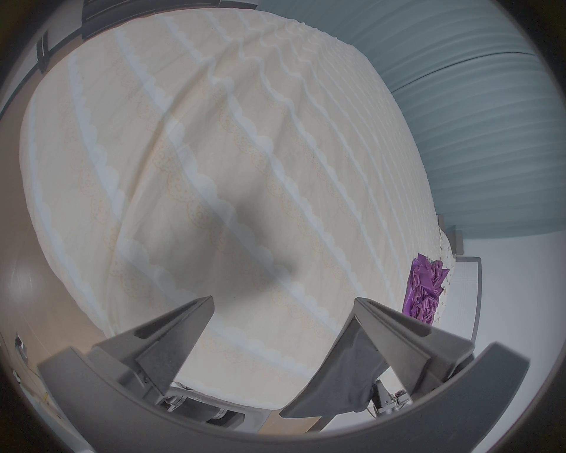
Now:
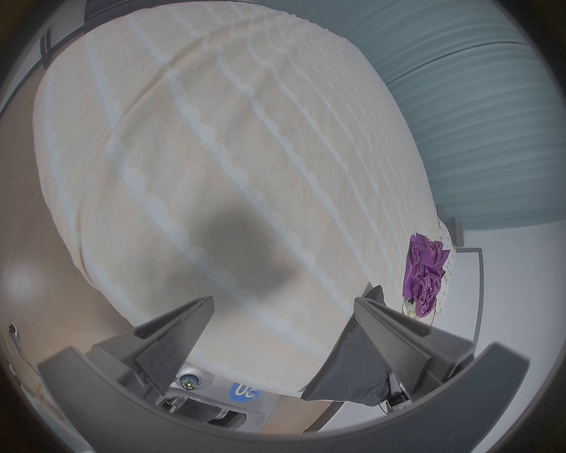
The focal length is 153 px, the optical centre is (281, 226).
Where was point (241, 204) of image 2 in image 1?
[267, 284]
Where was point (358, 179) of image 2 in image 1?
[369, 223]
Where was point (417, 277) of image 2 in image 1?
[416, 300]
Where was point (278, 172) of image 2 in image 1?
[299, 243]
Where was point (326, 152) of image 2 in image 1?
[342, 205]
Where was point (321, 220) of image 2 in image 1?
[334, 278]
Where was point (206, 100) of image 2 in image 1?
[220, 165]
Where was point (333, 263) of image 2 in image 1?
[343, 311]
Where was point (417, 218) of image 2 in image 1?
[419, 238]
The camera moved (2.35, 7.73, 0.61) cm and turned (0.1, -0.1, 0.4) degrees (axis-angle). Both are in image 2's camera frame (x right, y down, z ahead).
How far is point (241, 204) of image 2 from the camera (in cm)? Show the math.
Match in image 1: (267, 284)
Lens distortion: small
Corrected for the turn = (267, 284) rotated by (-0.1, 0.1, -0.4) degrees = (268, 284)
Parallax in y = 284 - 204 = 80 px
Pixels from centre = 284 - 226 = 58 px
Depth = (focal length * move down - pixels from centre * move ahead) / parallax = (153 * 7.73 - 58 * 0.61) / 80 = (1182.69 - 35.38) / 80 = 1147.31 / 80 = 14.3 cm
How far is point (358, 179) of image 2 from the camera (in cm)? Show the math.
Match in image 1: (369, 223)
Lens distortion: too large to triangulate
Depth ~ 24.7 cm
